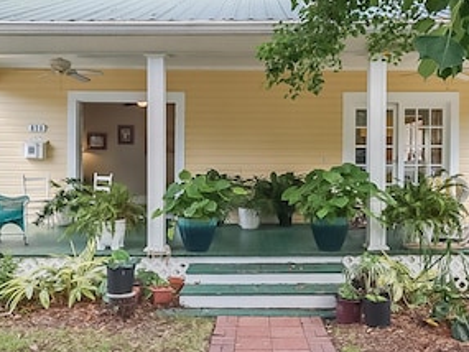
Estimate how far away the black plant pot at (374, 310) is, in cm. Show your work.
Edge pixels: (378, 298), (378, 328)
True size ≈ 24.9 cm
Size in the image = 328 − 298 = 30 px
Focal length ≈ 490 px
Depth = focal length × true size ÷ size in the image = 490 × 24.9 ÷ 30 = 406.7 cm
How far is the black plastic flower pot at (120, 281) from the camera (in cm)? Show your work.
Edge pixels: (120, 264), (120, 295)
True size ≈ 27.8 cm
Size in the image = 295 − 264 = 31 px
Depth = focal length × true size ÷ size in the image = 490 × 27.8 ÷ 31 = 439.4 cm
